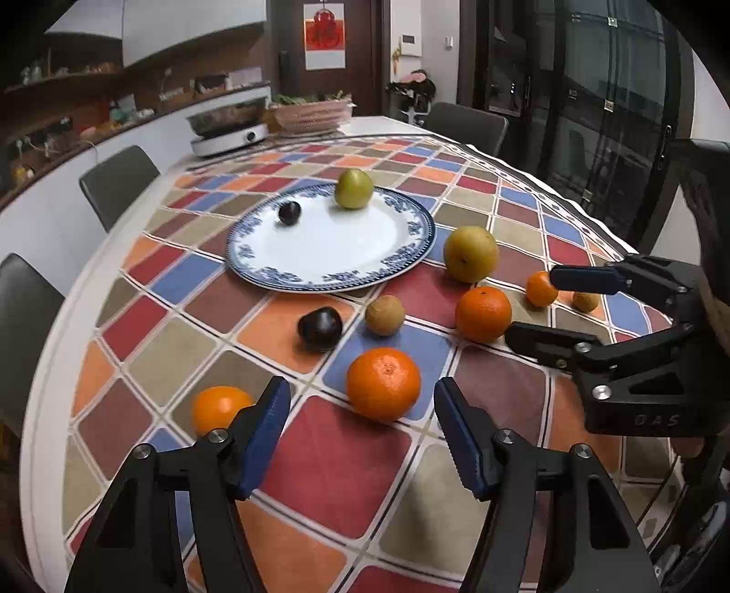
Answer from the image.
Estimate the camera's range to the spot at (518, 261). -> 259mm
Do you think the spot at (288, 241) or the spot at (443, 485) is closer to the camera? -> The spot at (443, 485)
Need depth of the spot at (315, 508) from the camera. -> 116mm
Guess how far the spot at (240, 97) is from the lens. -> 1323mm
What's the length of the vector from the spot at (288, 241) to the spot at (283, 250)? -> 17mm
